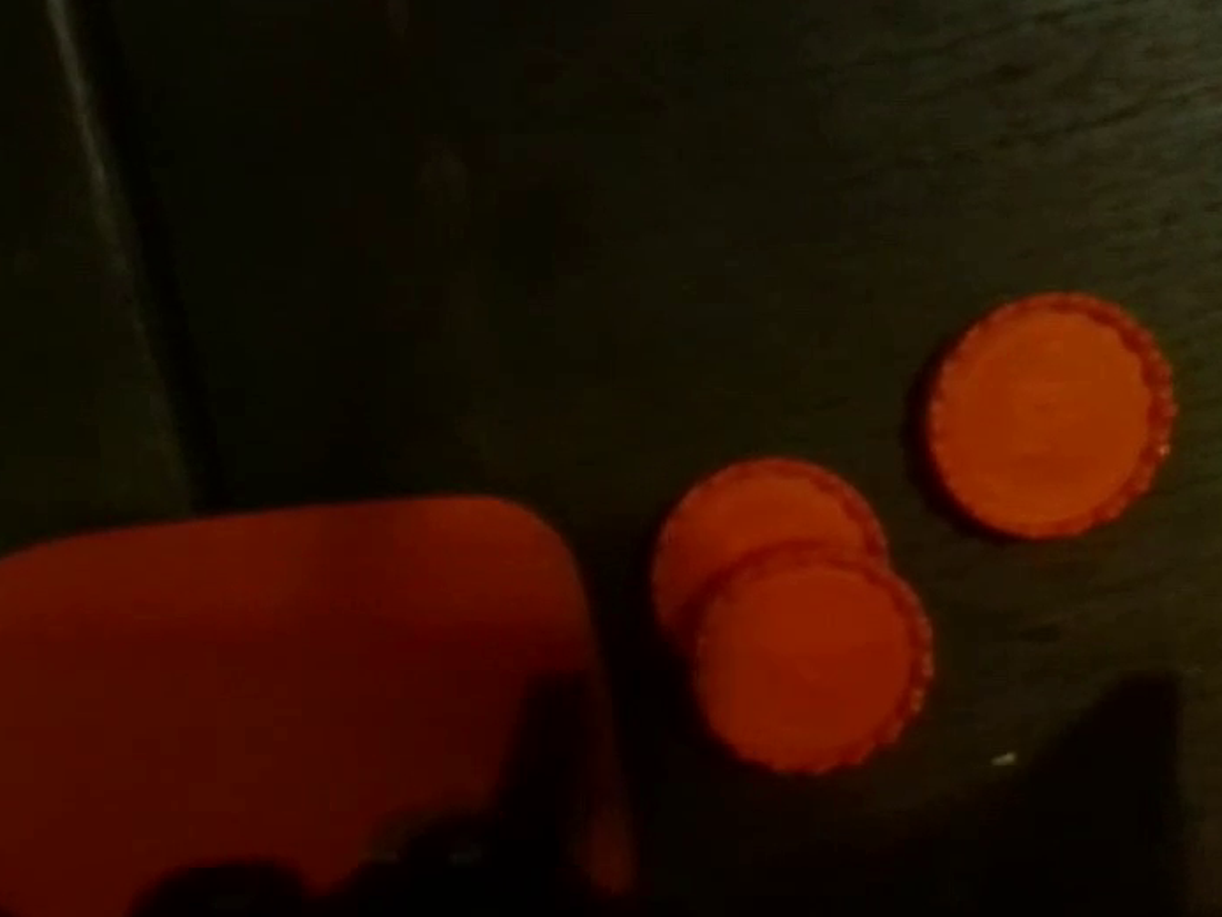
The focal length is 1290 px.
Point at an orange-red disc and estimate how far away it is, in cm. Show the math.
Position in the image: (1053, 387)
Edges: (934, 459), (1168, 372)
Size in pixels = sqrt((1168 - 934)^2 + (459 - 372)^2) = 250 px
Physical size: about 3.2 cm
Distance from the camera = focal length * physical size / size in pixels = 1290 * 3.2 / 250 = 16.5 cm
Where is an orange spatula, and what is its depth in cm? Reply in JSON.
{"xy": [230, 686], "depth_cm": 16.3}
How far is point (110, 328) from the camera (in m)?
0.161
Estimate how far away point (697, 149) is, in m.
0.159
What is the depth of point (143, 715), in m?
0.163
